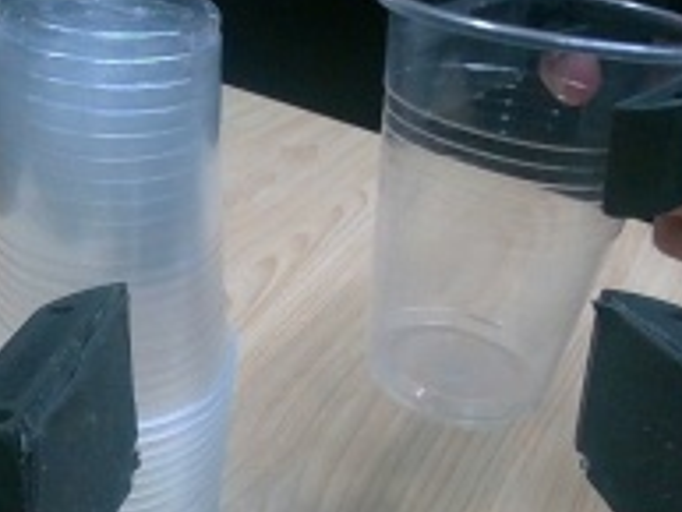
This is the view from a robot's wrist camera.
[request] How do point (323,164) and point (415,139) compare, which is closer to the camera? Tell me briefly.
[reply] Point (415,139), it seems.
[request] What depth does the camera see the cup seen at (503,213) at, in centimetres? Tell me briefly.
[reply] That's 16.5 centimetres.
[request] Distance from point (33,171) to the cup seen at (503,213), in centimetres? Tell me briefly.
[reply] My estimate is 10.1 centimetres.
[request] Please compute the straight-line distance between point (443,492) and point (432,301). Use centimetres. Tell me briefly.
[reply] Somewhere around 15.5 centimetres.
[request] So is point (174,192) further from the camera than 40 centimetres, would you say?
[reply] No
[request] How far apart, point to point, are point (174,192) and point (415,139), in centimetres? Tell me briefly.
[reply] Estimated: 5.5 centimetres.
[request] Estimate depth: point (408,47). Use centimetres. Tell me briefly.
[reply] I'd estimate 16.5 centimetres.
